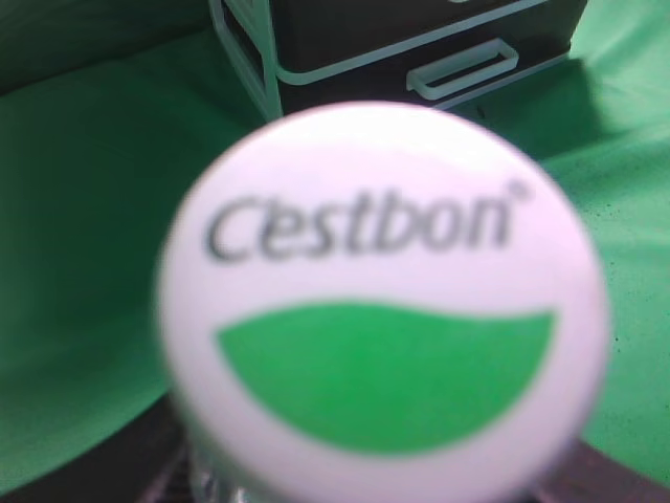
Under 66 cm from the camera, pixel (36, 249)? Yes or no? Yes
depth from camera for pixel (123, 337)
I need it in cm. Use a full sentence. From the viewpoint of this photo, pixel (123, 337) is 39.0 cm away.
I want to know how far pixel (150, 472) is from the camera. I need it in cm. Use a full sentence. The range from the camera to pixel (150, 472) is 6.7 cm.
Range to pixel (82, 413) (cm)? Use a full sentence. Relative to the camera, pixel (82, 413) sits at a depth of 35.7 cm.
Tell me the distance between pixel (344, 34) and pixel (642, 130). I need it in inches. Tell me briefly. Straight-line distance, pixel (344, 34) to pixel (642, 130): 10.7 in.
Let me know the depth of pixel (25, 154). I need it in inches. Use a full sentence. The distance from the camera to pixel (25, 154) is 19.2 in.
